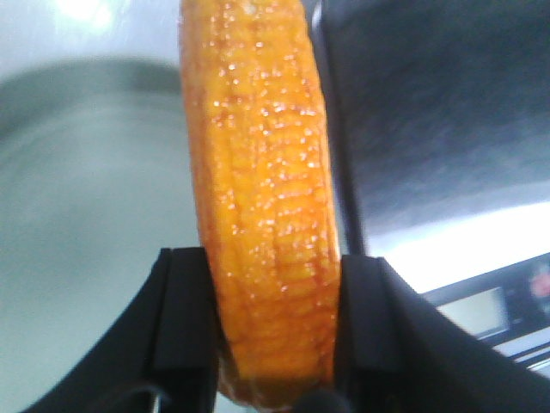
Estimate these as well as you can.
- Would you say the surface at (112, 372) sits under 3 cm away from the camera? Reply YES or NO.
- NO
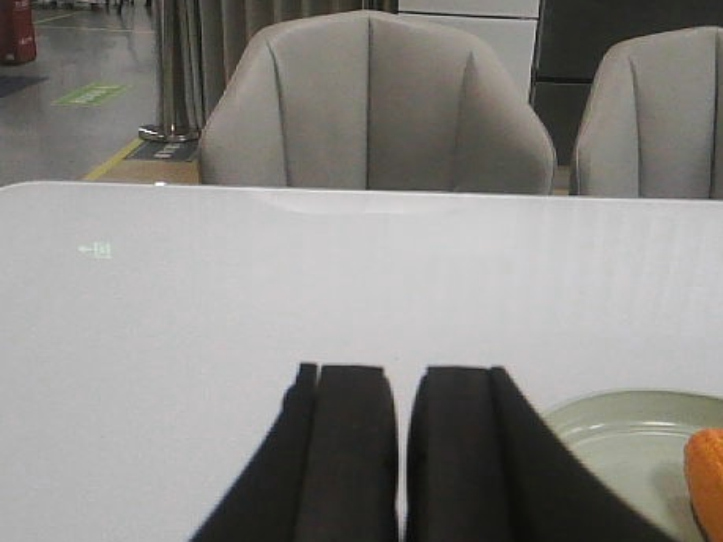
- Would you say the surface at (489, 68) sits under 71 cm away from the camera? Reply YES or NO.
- NO
